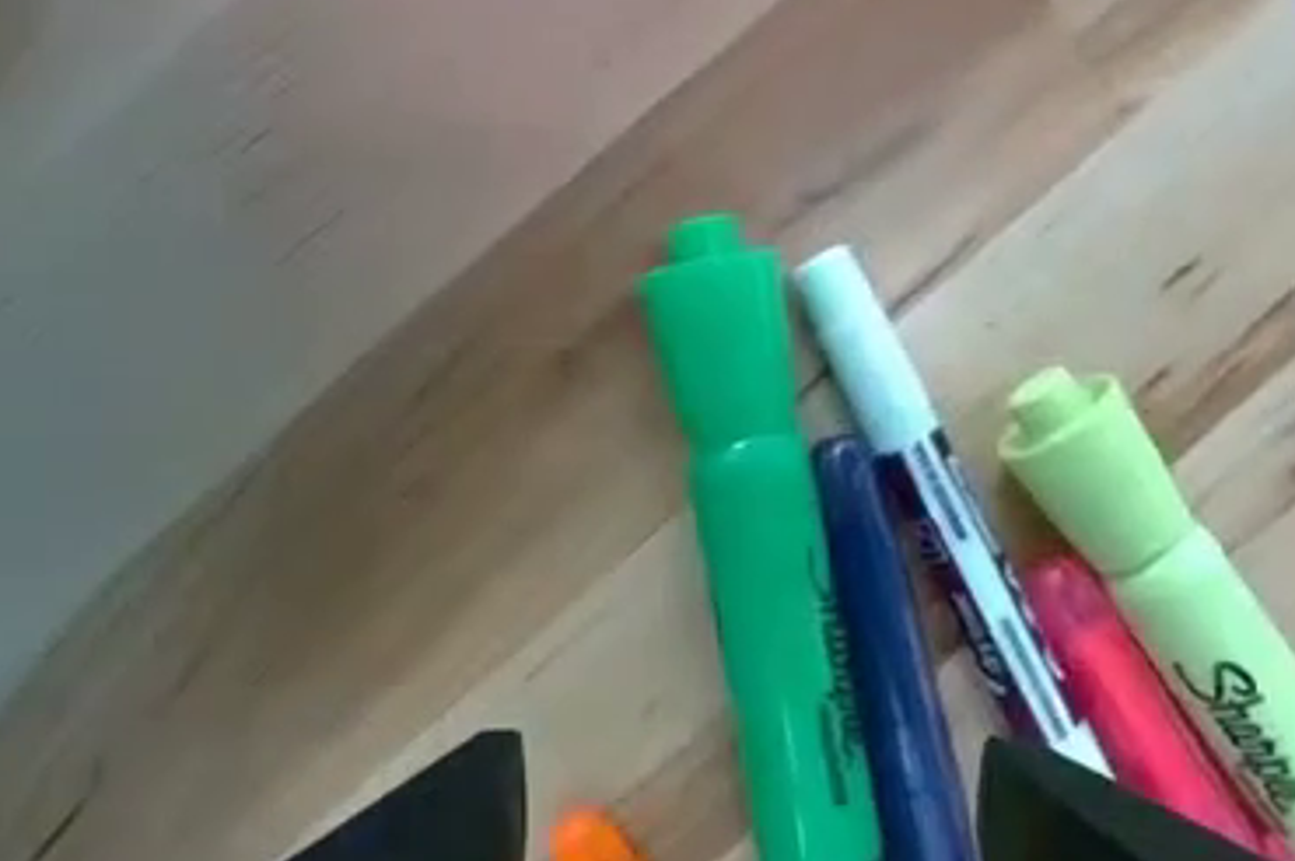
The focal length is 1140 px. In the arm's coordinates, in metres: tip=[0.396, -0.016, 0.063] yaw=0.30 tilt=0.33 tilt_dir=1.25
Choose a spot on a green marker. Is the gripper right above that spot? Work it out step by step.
Green marker: at (775, 691)
Where the gripper would land: (663, 697)
Gap right in the picture ≈ 0.012 m
Gap up in the picture ≈ 0.004 m
Picture right, in the arm's axes = (cos(yaw), sin(yaw)) = (cos(0.30), sin(0.30)) = (0.955, 0.296)
Picture up, in the arm's axes = (-sin(yaw), cos(yaw)) = (-0.296, 0.955)
Move = gap right × picture right + gap up × picture up = 0.012 × (0.955, 0.296) + 0.004 × (-0.296, 0.955) = (0.010, 0.007) m
Goal = tip + move = (0.396, -0.016) + (0.010, 0.007) = (0.406, -0.009) m
Distance to move = √(0.010² + 0.007²) = 0.012 m
Lined up (within 0.02 m)? 0.012 < 0.02, so yes
